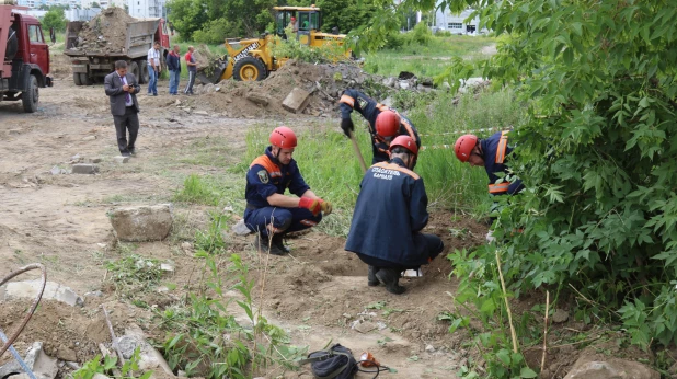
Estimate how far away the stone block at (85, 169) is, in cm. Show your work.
Edge pixels: (71, 168), (99, 169)
Actual size ≈ 39.2 cm
Size in the image = √((99 - 71)² + (169 - 168)²) = 28 px
Focal length ≈ 760 px
Distance = focal length · actual size / size in the image = 760 · 39.2 / 28 = 1064.0 cm
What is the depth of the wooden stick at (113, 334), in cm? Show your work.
Edge pixels: (101, 304), (122, 365)
Actual size ≈ 39.8 cm
Size in the image = √((122 - 101)² + (365 - 304)²) = 65 px
Distance = focal length · actual size / size in the image = 760 · 39.8 / 65 = 465.4 cm
